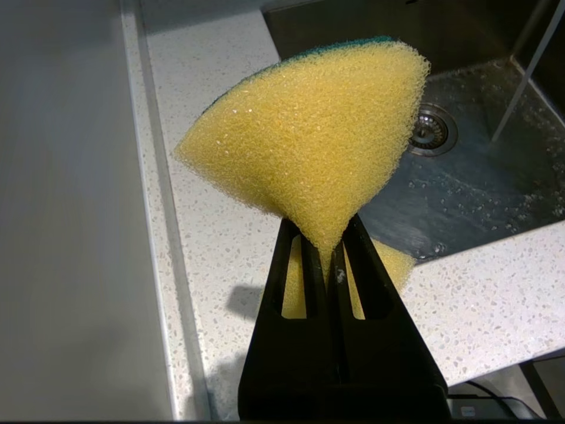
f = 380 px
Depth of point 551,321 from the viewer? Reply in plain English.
Point 551,321 lies at roughly 12.0 in from the camera.

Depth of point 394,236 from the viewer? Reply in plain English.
Point 394,236 lies at roughly 21.4 in from the camera.

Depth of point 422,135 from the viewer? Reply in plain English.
Point 422,135 lies at roughly 24.5 in from the camera.

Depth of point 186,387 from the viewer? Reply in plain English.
Point 186,387 lies at roughly 10.4 in from the camera.

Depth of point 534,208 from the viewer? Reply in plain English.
Point 534,208 lies at roughly 22.0 in from the camera.

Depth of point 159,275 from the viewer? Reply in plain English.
Point 159,275 lies at roughly 11.9 in from the camera.

